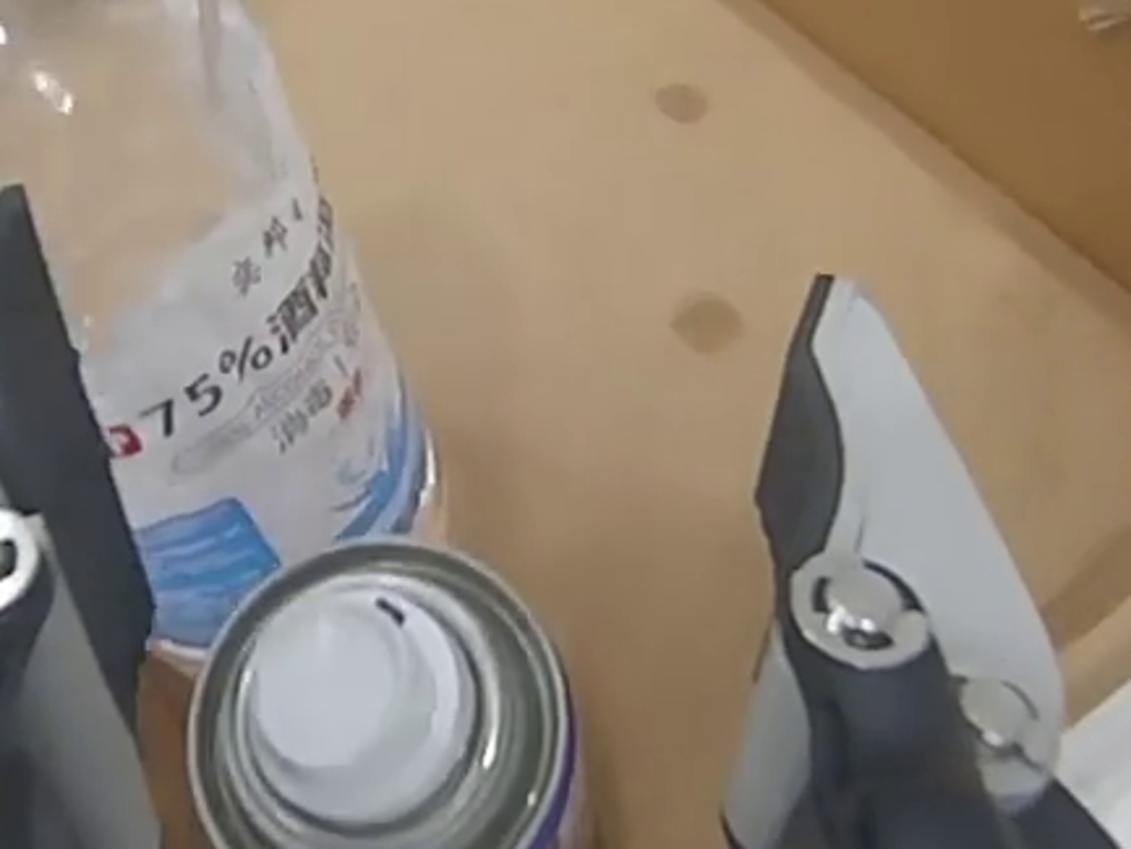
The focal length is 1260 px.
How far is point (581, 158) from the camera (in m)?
0.285
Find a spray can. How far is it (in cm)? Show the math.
Pixel: (382, 777)
Endpoints: (186, 763), (579, 735)
Size in the image = sqrt((579 - 186)^2 + (763 - 735)^2) = 394 px
True size ≈ 4.3 cm
Depth = focal length * true size / size in the image = 1260 * 4.3 / 394 = 13.8 cm
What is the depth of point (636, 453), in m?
0.249
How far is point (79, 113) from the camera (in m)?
0.122
